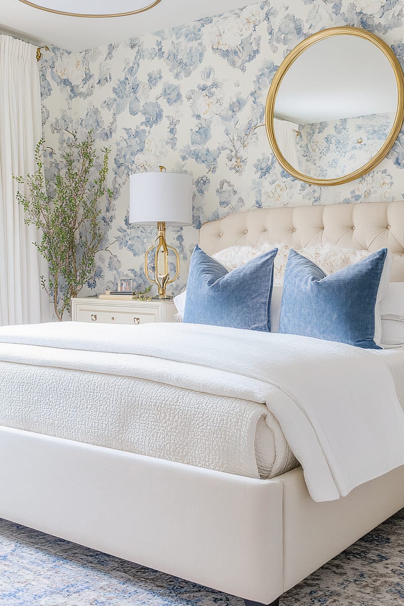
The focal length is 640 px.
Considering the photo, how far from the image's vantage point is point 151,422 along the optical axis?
1.79 metres

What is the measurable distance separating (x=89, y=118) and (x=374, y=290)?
2.88 meters

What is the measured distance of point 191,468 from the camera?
5.50 feet

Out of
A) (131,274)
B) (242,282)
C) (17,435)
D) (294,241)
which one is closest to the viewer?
(17,435)

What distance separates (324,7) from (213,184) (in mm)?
1190

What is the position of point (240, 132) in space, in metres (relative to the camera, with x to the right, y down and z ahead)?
(0.23, -1.04, 3.89)

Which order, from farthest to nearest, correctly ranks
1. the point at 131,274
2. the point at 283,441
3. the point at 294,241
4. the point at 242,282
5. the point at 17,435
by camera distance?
the point at 131,274 > the point at 294,241 > the point at 242,282 > the point at 17,435 > the point at 283,441

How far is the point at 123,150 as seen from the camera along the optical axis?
449cm

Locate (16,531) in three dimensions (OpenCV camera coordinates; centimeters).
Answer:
(-64, 79, 227)

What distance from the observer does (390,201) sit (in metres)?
3.31

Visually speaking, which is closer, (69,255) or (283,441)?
(283,441)

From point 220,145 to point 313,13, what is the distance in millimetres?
923

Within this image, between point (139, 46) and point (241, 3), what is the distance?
0.88 meters

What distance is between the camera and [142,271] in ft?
14.4

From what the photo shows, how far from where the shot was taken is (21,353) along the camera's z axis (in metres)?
2.21

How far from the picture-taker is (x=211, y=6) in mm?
3824

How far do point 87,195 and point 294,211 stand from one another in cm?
177

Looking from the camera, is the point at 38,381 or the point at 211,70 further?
the point at 211,70

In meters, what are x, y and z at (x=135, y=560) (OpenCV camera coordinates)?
(-0.18, 0.71, 1.80)

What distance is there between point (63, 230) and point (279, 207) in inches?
61.1

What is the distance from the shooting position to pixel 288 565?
1612 millimetres

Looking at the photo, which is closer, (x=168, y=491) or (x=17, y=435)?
(x=168, y=491)

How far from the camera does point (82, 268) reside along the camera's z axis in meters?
4.62
